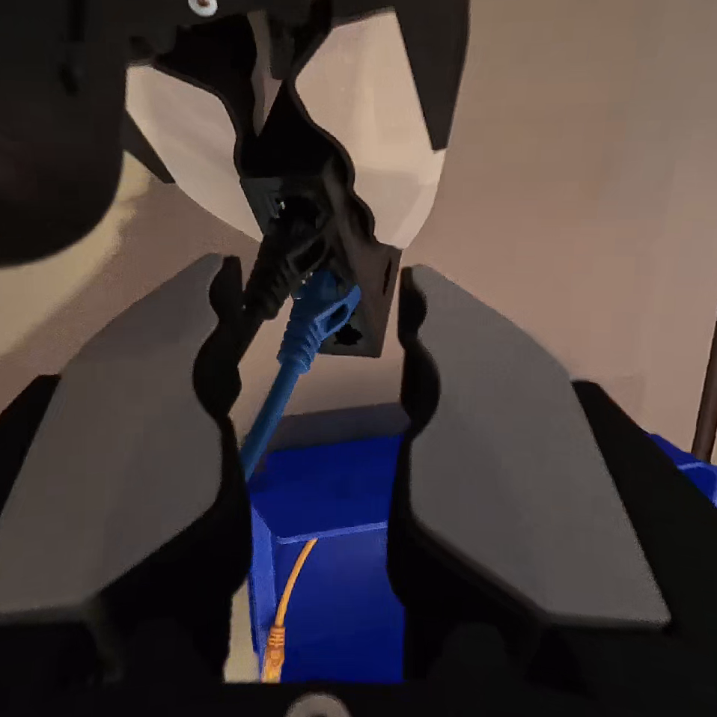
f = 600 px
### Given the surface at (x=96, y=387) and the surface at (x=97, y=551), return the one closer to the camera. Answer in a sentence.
The surface at (x=96, y=387) and the surface at (x=97, y=551) differ in depth, and the closer of them is the surface at (x=97, y=551).

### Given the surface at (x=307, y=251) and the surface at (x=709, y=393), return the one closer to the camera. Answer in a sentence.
The surface at (x=307, y=251) and the surface at (x=709, y=393) differ in depth, and the closer of them is the surface at (x=307, y=251).

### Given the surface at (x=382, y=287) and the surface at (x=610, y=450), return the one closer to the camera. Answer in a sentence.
The surface at (x=382, y=287) and the surface at (x=610, y=450) differ in depth, and the closer of them is the surface at (x=610, y=450).

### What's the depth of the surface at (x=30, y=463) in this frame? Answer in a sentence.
Measured from the camera, the surface at (x=30, y=463) is 7.5 centimeters away.

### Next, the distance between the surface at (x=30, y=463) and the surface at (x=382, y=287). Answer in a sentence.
The distance of the surface at (x=30, y=463) from the surface at (x=382, y=287) is about 14.3 centimeters.

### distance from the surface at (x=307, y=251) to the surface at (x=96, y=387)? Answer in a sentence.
A straight line from the surface at (x=307, y=251) to the surface at (x=96, y=387) would be 7.6 centimeters long.

